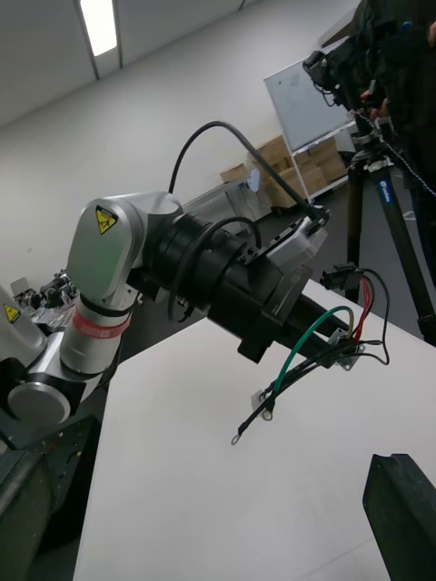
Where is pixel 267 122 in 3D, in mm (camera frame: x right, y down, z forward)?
(749, -2328, 4874)

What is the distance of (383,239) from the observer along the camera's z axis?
9.763 feet

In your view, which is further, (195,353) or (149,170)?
(149,170)

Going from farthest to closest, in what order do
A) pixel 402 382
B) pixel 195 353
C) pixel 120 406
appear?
pixel 195 353 → pixel 120 406 → pixel 402 382

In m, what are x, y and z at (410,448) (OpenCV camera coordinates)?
(0.276, 0.219, 0.494)

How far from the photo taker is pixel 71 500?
1.680 m

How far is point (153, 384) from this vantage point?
1.006 meters

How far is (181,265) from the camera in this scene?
1.078 ft

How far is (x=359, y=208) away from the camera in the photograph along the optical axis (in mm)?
1088

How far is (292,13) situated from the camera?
4.636m

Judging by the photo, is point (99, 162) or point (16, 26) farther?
point (99, 162)

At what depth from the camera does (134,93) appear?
14.855 feet

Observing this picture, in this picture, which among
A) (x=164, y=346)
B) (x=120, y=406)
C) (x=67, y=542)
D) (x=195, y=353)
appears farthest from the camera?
(x=67, y=542)

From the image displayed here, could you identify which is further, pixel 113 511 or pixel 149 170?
pixel 149 170

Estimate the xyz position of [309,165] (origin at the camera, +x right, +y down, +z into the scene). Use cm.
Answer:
(129.7, -169.8, 479.2)

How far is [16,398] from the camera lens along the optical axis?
42.8cm

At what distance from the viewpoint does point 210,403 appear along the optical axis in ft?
2.634

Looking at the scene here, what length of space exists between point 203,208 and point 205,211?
64 mm

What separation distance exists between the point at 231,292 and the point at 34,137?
5.104 m

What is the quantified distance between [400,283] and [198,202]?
327.5 cm

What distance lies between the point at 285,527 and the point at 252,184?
479.4 cm

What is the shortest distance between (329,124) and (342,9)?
74.95 inches

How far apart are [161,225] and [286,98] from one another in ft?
14.510
